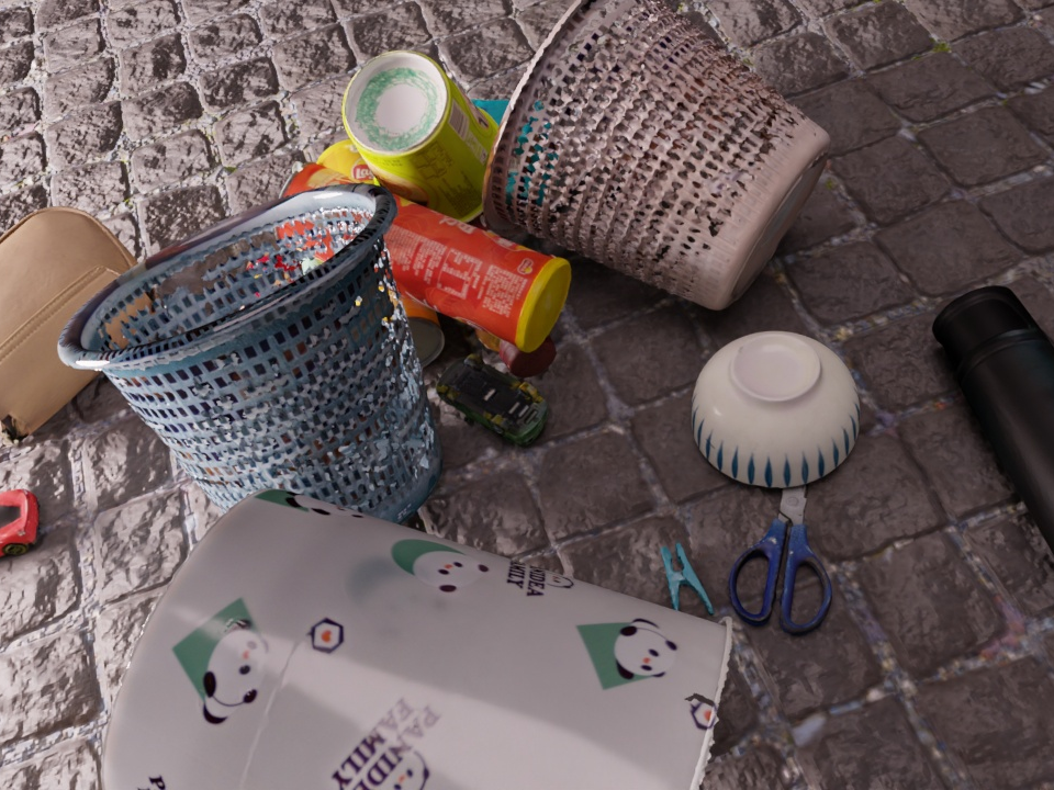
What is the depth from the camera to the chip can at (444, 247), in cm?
74.0
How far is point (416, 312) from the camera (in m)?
0.80
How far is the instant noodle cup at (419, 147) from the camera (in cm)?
76.0
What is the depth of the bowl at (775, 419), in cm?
70.0
